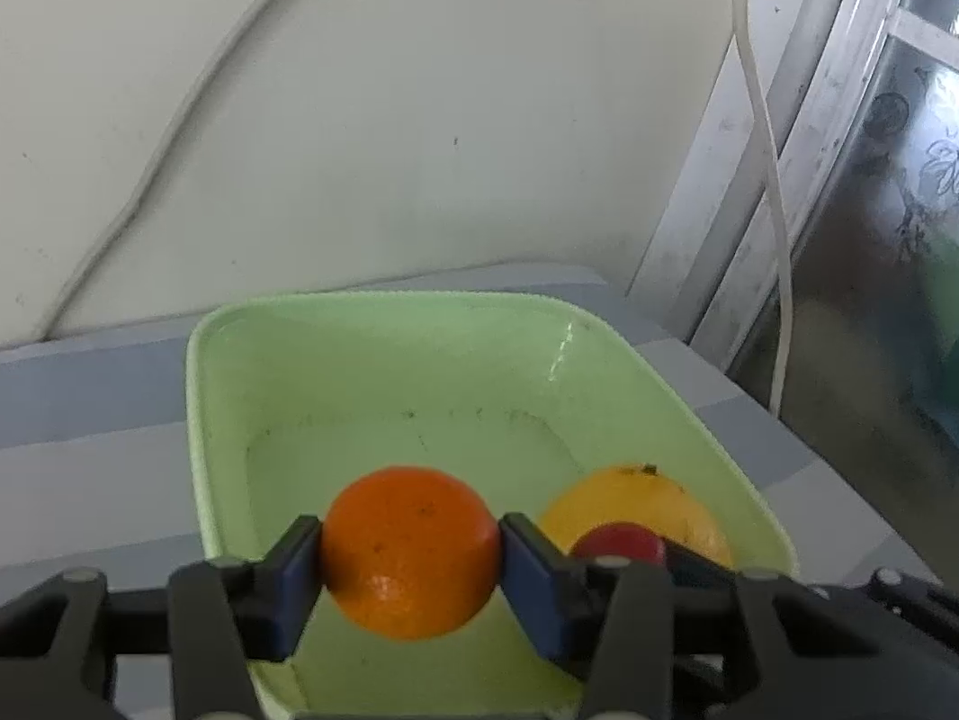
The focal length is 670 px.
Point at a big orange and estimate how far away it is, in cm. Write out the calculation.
Pixel: (411, 537)
Edge pixels: (411, 467), (411, 639)
Size in pixels = 639 - 467 = 172 px
True size: about 3.7 cm
Depth = focal length * true size / size in pixels = 670 * 3.7 / 172 = 14.4 cm
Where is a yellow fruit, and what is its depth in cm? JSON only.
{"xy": [631, 493], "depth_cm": 18.1}
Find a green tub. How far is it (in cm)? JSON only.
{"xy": [516, 395], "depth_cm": 28.9}
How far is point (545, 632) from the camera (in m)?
0.106
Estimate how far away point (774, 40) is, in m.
0.357
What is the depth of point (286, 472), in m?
0.242
